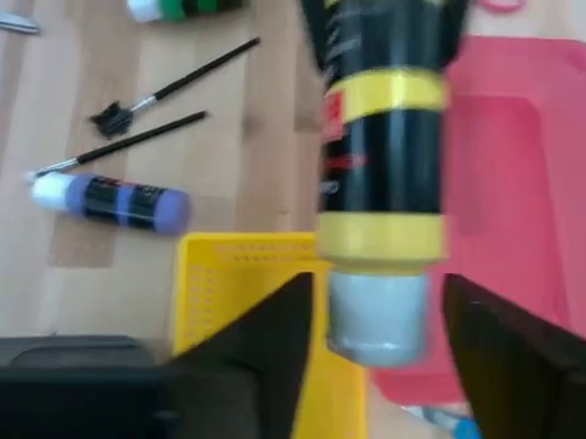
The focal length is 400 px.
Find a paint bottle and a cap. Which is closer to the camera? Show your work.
Paint bottle: at (101, 199), depth ≈ 27.5 cm
Cap: at (379, 304), depth ≈ 9.0 cm
Comparison: 9.0 < 27.5
Answer: cap
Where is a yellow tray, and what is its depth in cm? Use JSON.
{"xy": [237, 266], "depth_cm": 29.9}
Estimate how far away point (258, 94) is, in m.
0.339
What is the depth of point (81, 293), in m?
0.289
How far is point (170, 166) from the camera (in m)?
0.317
